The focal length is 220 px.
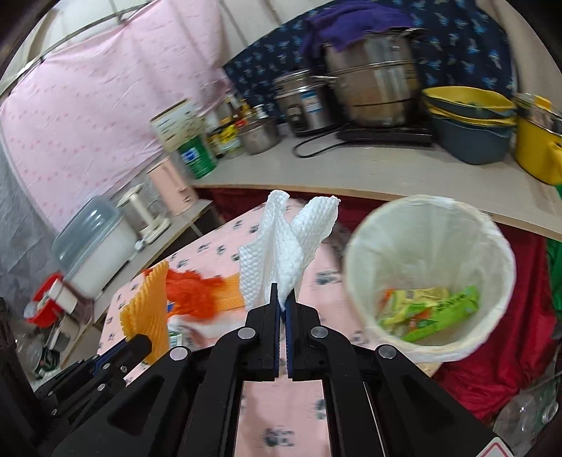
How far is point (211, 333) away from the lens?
0.29m

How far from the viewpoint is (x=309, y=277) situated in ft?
1.05

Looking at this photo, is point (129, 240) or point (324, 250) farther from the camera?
point (129, 240)

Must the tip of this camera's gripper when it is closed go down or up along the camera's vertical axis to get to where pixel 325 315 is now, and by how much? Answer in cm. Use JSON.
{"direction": "down", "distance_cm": 6.5}

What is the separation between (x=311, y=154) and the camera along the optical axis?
601 mm

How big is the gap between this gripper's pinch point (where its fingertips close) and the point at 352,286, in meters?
0.16

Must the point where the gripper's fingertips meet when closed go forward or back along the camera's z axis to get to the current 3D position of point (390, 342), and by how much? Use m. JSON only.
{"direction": "forward", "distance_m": 0.065}

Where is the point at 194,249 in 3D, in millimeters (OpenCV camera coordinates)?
(-233, 34, 540)

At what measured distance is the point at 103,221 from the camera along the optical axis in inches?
26.05

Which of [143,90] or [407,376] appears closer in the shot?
[407,376]

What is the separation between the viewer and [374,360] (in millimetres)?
64

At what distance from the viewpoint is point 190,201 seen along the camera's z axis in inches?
34.51

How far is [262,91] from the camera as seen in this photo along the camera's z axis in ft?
3.39

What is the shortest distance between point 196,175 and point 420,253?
937 millimetres

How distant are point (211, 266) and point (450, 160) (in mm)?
579

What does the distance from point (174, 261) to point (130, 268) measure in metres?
0.35

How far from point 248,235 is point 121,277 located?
62.6cm

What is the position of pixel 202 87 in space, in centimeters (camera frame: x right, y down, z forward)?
(-45.0, -83.5, 95.4)

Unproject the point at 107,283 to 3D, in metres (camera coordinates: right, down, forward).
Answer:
(-0.758, 0.203, 0.700)

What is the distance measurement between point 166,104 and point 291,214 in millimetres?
981

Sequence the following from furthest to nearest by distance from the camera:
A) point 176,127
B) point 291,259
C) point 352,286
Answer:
point 176,127 → point 352,286 → point 291,259

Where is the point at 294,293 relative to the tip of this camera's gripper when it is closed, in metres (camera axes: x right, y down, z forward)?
(0.005, -0.008, -0.023)

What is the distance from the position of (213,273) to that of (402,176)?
1.407 feet

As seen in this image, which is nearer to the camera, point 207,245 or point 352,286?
point 352,286

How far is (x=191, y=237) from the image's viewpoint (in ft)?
2.57

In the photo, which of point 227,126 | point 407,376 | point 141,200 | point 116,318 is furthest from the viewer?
point 227,126

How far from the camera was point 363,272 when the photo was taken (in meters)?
0.32
